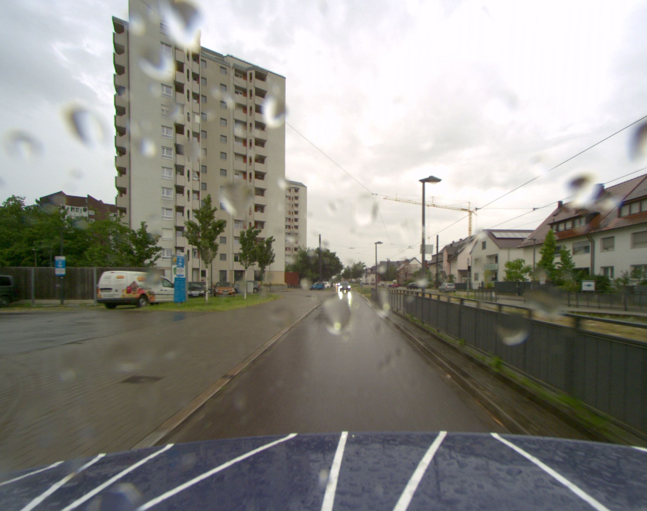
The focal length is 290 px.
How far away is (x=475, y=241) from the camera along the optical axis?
201 ft

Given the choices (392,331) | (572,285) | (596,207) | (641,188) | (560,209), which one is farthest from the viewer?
(560,209)

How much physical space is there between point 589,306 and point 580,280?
14749mm

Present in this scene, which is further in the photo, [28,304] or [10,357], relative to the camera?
[28,304]

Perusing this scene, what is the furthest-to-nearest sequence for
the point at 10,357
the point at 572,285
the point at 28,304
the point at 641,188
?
1. the point at 641,188
2. the point at 572,285
3. the point at 28,304
4. the point at 10,357

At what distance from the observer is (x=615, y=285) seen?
2133 centimetres

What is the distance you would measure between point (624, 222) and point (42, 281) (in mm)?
45018

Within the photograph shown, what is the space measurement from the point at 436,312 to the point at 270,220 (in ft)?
152

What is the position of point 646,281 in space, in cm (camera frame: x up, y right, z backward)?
(-198, 2558, -2097)

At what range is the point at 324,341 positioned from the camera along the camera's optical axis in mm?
7721

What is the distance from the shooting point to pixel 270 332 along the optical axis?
9263 mm

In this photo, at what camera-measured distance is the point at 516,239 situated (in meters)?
46.9

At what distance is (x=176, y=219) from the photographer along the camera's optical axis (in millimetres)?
39444

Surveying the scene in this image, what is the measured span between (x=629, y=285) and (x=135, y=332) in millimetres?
30068

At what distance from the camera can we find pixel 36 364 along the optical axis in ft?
18.8

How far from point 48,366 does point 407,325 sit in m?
8.74

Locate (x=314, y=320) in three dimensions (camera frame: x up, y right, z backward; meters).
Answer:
(-2.78, -0.33, -12.23)

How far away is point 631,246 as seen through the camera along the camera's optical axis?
76.6 feet

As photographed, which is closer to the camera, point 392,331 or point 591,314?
point 392,331

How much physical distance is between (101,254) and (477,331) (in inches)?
1675

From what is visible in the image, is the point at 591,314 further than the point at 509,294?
No

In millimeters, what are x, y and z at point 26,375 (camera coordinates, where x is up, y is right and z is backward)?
(-2028, -4945, -5093)

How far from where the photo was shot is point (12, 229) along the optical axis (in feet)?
157
